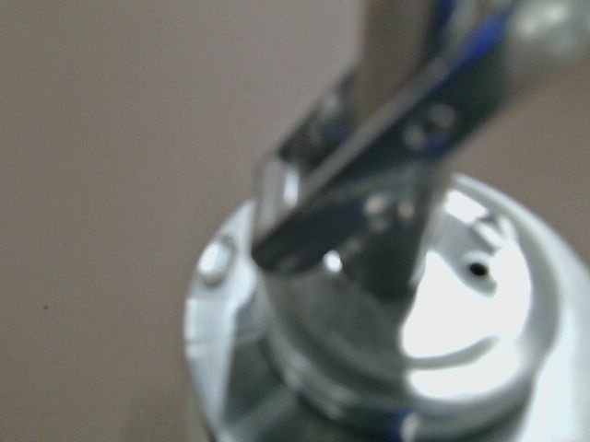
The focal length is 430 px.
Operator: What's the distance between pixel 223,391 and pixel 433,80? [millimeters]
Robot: Roughly 159 mm
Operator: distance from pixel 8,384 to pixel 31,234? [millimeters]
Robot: Roughly 85 mm
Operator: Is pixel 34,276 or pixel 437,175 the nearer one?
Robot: Pixel 437,175
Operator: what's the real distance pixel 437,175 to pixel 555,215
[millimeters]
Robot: Roughly 180 mm
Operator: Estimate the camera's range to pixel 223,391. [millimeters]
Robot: Roughly 196 mm
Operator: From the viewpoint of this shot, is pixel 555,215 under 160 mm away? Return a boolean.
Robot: False
